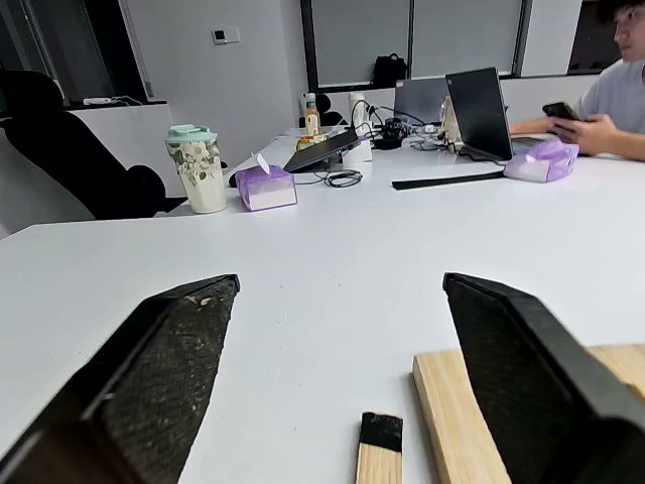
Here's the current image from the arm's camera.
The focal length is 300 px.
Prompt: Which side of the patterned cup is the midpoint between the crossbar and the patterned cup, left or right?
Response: right

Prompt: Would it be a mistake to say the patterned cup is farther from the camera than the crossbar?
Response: no

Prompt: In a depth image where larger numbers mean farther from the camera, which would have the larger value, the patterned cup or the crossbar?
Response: the patterned cup

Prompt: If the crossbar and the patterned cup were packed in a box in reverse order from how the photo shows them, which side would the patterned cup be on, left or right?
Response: right

